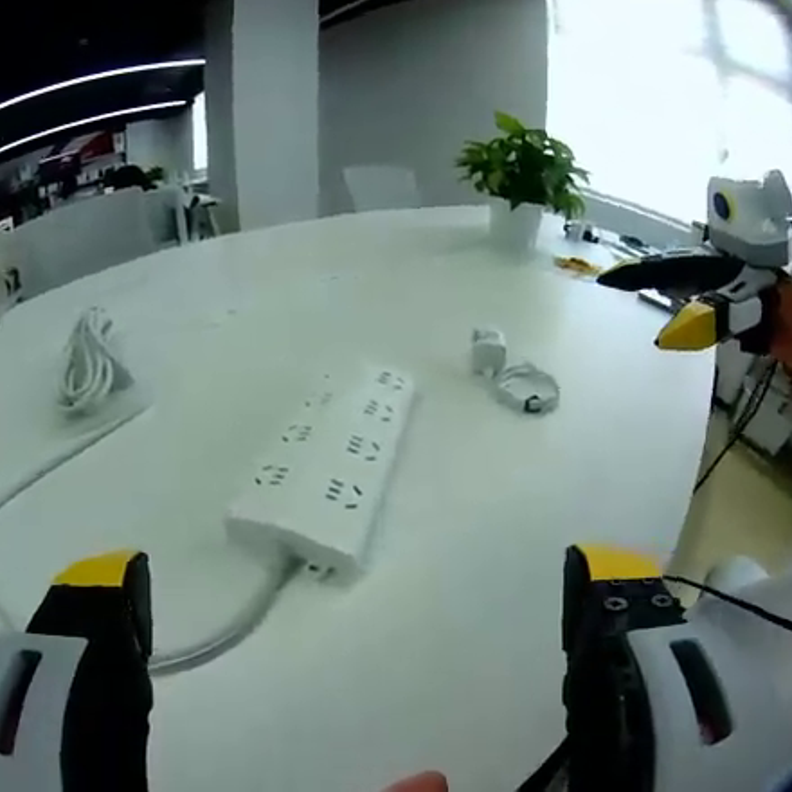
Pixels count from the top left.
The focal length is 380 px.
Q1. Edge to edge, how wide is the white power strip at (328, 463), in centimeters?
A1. 9.0 centimeters.

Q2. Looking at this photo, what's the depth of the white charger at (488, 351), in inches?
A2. 15.0 inches.

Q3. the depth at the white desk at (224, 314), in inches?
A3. 21.3 inches.

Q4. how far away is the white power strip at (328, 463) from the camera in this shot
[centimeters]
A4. 25.4 centimeters.

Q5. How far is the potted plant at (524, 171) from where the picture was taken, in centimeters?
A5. 74.8 centimeters.

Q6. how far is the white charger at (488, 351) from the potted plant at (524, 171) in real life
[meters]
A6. 0.655 meters.

